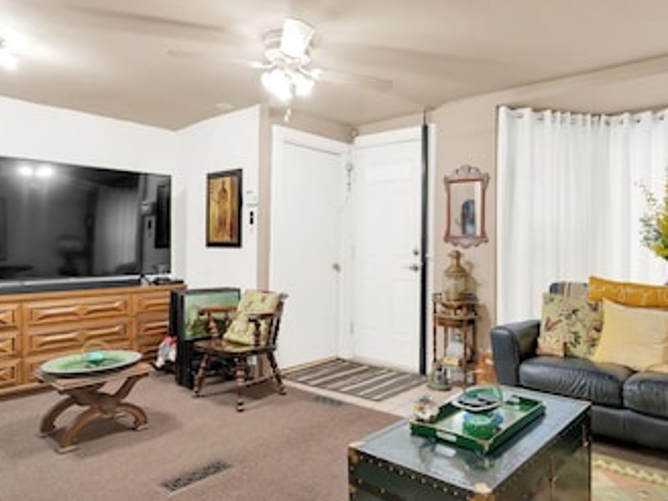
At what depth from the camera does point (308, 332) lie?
4.86m

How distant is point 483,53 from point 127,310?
3650 mm

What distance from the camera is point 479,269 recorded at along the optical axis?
13.5 feet

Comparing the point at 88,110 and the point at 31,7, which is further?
the point at 88,110

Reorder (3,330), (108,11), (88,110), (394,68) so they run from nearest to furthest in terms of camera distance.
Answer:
(108,11), (394,68), (3,330), (88,110)

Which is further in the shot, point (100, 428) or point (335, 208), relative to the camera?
point (335, 208)

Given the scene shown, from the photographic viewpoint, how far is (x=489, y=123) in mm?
4022

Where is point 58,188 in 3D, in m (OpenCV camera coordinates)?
(-2.28, -0.52, 4.48)

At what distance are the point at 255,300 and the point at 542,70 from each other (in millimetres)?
2818

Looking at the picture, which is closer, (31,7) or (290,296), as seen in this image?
(31,7)

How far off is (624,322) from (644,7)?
5.77 ft

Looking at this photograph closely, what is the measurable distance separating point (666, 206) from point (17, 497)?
3986 mm

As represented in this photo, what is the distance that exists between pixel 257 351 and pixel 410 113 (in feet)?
8.41

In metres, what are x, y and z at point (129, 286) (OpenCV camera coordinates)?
(-1.89, 0.35, 4.91)

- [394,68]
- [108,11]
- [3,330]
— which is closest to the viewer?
[108,11]

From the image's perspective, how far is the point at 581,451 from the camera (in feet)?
5.48

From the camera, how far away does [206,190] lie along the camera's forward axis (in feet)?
16.5

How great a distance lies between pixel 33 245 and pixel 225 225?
4.95 feet

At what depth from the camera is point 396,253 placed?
4.76 m

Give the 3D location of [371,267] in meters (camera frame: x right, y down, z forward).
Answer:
(0.42, 0.18, 4.98)

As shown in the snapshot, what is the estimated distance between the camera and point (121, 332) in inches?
181

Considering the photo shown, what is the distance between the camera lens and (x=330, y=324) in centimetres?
510

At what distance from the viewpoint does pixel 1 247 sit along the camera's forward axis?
13.9ft
